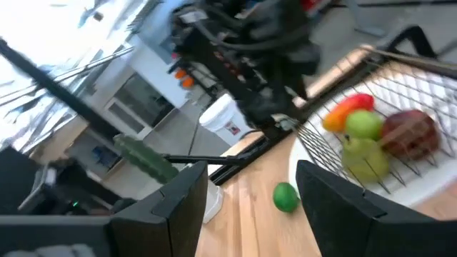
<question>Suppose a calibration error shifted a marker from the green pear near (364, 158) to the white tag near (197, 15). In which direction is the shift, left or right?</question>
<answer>left</answer>
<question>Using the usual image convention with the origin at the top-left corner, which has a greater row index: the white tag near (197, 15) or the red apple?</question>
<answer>the red apple</answer>
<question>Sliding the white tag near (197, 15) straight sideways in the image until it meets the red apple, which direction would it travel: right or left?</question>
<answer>right</answer>
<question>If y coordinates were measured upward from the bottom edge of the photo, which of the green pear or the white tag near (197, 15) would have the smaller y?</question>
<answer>the green pear</answer>
